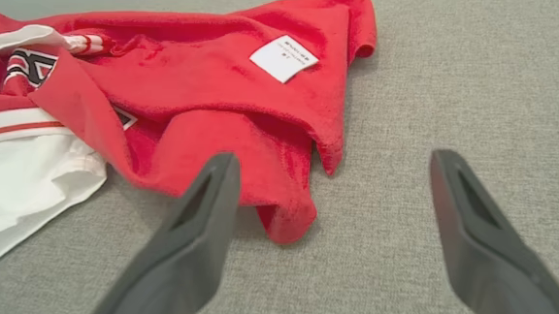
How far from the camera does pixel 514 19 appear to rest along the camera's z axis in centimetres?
33.7

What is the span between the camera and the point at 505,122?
0.840 ft

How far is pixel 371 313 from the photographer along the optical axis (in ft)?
0.653

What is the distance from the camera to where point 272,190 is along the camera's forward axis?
0.704 ft

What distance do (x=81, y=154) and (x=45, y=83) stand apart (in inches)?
2.18

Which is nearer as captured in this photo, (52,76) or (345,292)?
(345,292)

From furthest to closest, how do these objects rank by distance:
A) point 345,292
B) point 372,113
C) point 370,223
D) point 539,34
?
point 539,34 > point 372,113 > point 370,223 > point 345,292

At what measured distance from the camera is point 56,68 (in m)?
0.305

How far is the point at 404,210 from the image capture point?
0.750 ft

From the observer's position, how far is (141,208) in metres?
0.266

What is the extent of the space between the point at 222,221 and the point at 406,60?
0.839 feet

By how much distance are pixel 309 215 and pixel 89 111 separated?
131 millimetres

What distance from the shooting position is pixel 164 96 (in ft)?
0.874

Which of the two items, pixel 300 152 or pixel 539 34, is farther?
pixel 539 34

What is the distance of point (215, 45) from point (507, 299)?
23.9cm

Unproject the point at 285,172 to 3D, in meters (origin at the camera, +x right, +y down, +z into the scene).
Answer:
(0.003, 0.008, 0.231)

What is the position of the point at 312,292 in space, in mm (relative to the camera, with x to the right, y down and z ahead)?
(14, 59, 211)

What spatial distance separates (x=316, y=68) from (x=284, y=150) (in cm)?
5.8

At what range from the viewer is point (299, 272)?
0.219 metres

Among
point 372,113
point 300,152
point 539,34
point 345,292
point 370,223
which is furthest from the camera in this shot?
point 539,34

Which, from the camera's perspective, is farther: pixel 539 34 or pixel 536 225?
pixel 539 34

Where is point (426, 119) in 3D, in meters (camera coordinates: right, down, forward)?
(0.085, -0.021, 0.270)

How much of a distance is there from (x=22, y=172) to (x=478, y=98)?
0.899 feet
